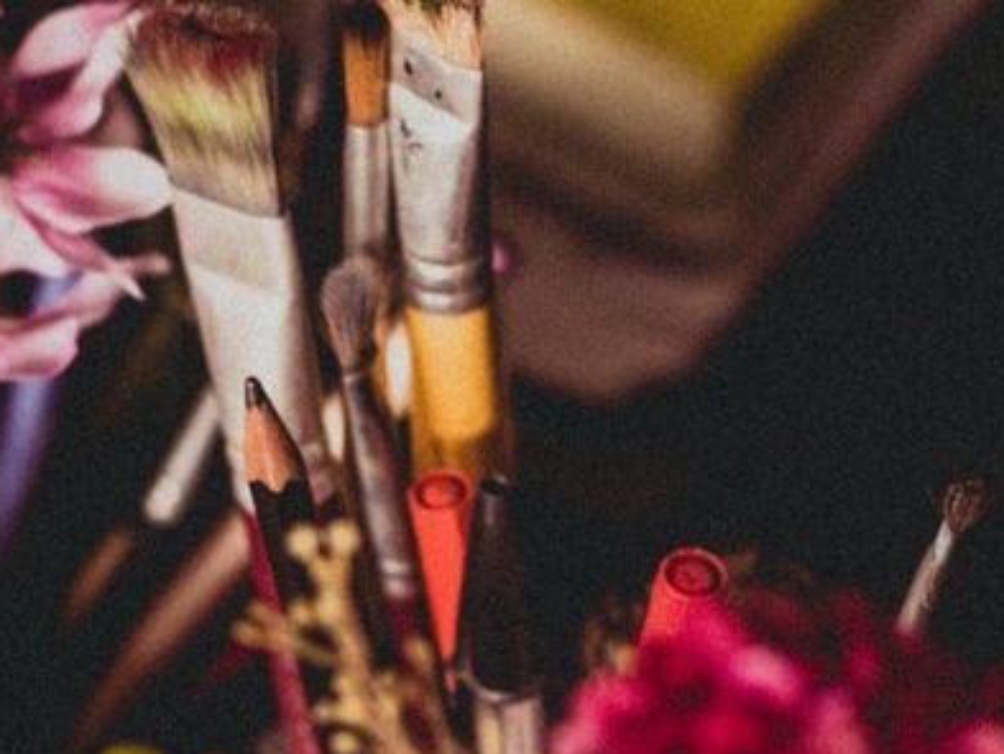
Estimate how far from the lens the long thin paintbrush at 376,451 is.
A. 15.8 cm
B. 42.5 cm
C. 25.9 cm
B. 42.5 cm

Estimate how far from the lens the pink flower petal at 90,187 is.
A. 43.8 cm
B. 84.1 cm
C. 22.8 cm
A. 43.8 cm

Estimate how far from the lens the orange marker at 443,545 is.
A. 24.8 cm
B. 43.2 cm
B. 43.2 cm

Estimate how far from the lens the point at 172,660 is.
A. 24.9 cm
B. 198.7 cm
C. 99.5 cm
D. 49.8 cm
D. 49.8 cm

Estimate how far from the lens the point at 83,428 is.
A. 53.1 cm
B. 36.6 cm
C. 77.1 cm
A. 53.1 cm

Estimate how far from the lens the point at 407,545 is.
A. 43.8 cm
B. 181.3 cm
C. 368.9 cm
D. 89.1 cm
A. 43.8 cm

